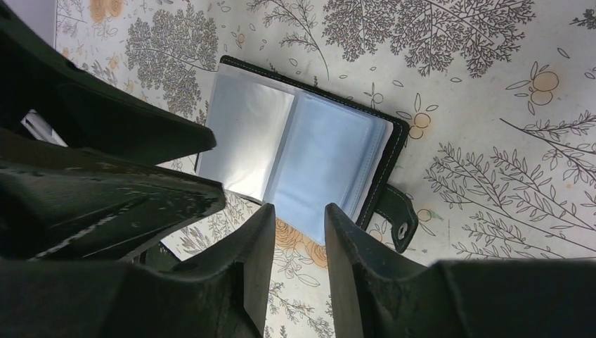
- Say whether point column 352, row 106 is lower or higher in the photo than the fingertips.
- higher
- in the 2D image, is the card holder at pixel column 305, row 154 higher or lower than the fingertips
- higher
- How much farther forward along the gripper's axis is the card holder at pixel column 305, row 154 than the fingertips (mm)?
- 67mm
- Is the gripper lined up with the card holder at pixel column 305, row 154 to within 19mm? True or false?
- false
